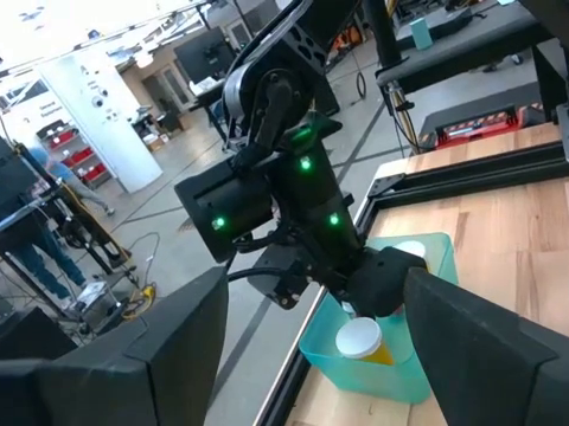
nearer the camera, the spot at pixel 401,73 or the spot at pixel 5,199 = spot at pixel 401,73
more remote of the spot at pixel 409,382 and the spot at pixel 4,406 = spot at pixel 409,382
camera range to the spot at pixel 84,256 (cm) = 365.9
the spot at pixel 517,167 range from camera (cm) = 56.2
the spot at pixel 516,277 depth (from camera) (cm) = 42.0
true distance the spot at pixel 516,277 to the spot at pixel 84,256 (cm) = 391.8
